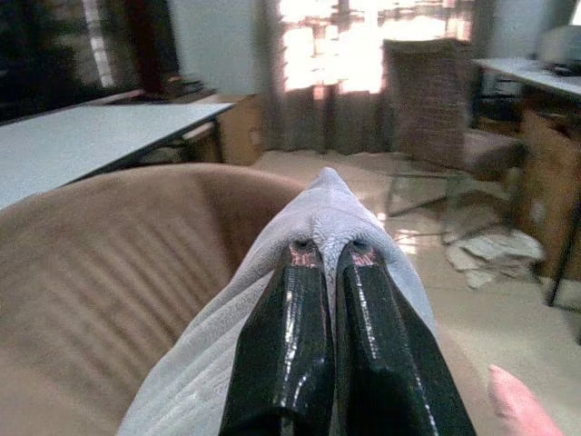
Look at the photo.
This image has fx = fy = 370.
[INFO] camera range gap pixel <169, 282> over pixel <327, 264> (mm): 508
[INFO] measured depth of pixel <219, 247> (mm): 698
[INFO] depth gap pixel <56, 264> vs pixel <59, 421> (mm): 92
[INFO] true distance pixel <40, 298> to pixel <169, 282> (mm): 189
